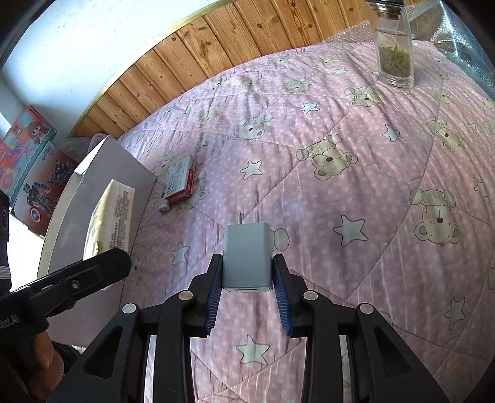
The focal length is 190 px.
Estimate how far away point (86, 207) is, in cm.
18.3
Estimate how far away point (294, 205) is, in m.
0.173
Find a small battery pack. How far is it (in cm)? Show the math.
Location: (246, 270)
Edges: (223, 257), (270, 257)
Size in the image = 270 - 223 = 47 px
Real size ~ 2.9 cm
Depth = focal length * real size / size in the image = 190 * 2.9 / 47 = 11.7 cm
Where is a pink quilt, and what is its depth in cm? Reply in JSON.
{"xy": [370, 181], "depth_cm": 14.9}
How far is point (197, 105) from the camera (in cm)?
40.4
